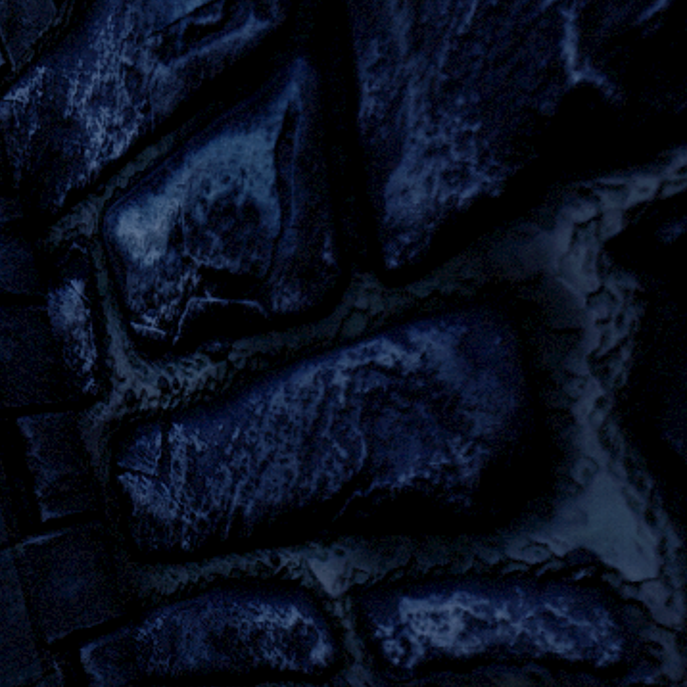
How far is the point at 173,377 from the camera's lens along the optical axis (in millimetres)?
903

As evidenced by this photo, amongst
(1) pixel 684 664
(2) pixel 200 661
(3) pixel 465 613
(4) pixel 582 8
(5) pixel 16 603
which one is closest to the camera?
(1) pixel 684 664

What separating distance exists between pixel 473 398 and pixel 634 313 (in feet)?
0.56

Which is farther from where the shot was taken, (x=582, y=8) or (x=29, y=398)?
(x=29, y=398)

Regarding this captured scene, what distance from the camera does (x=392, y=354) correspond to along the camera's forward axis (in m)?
0.67

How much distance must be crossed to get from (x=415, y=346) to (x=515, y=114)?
23 centimetres

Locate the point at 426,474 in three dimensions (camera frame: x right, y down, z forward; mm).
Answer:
(91, 145, 647)

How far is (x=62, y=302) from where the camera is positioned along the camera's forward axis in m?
1.07

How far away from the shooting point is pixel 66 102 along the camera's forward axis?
1031 mm

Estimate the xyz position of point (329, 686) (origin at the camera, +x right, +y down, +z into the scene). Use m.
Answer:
(-0.02, 0.44, 0.74)

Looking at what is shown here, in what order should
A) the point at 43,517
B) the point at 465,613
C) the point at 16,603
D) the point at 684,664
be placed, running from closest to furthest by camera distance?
the point at 684,664, the point at 465,613, the point at 16,603, the point at 43,517

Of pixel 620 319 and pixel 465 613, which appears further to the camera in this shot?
pixel 465 613

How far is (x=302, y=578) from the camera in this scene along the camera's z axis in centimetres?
76

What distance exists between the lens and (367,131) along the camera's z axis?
69 cm

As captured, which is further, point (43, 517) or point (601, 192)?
point (43, 517)

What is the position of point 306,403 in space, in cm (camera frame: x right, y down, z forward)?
(-4, 8, 75)

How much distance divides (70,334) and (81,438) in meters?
0.17

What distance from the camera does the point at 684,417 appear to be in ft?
1.62

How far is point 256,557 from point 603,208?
0.60 meters

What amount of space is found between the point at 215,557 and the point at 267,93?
0.61 m

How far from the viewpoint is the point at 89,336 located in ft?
3.38

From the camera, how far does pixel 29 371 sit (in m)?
1.04

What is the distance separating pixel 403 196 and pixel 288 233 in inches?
6.4
